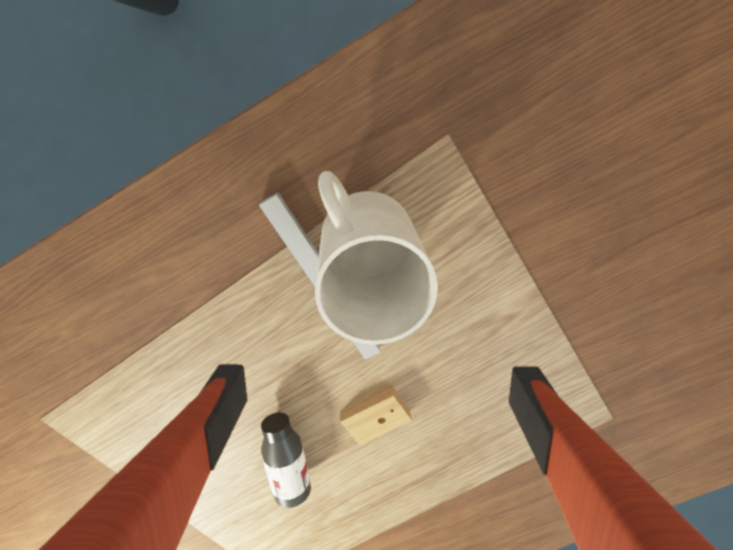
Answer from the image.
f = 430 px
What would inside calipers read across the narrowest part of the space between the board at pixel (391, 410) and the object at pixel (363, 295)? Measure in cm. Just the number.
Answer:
13.2
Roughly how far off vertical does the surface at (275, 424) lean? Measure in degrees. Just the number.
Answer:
0
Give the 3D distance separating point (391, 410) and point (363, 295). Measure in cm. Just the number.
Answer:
16.2
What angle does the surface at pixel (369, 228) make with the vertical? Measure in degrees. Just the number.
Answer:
0
